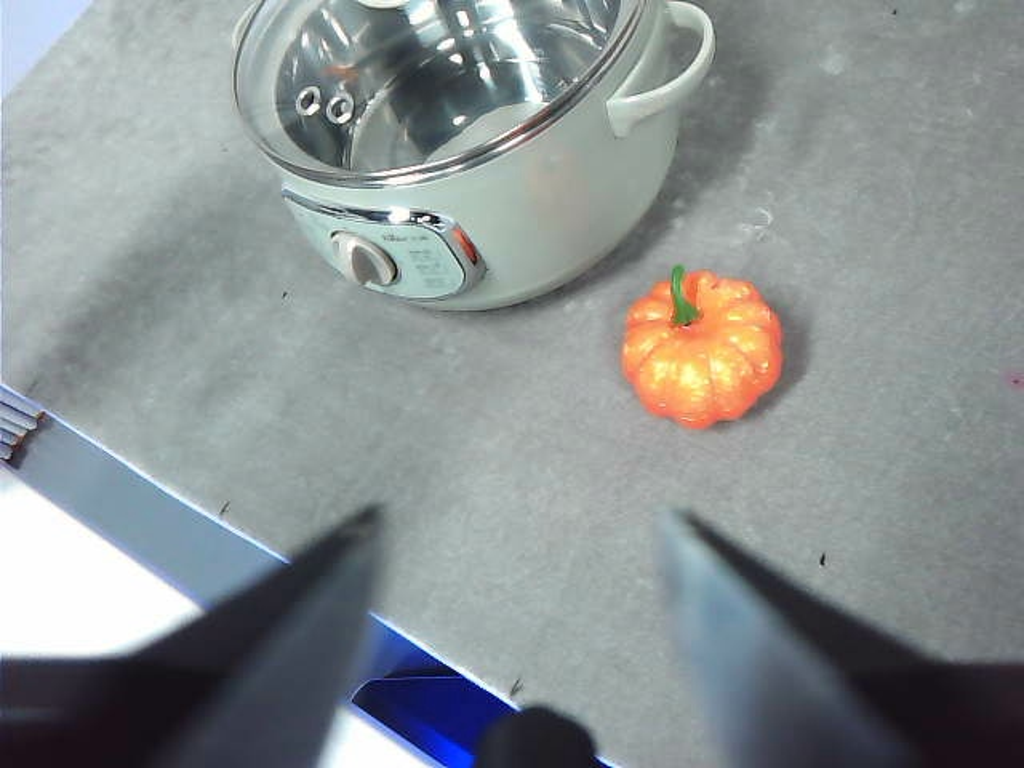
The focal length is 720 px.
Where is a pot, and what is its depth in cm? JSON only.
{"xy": [535, 172], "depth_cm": 35.5}
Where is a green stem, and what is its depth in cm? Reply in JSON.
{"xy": [688, 312], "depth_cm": 36.4}
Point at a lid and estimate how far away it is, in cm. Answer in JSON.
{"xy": [360, 92], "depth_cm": 50.0}
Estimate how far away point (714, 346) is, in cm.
35.4
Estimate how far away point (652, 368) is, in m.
0.368
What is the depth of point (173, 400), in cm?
50.8
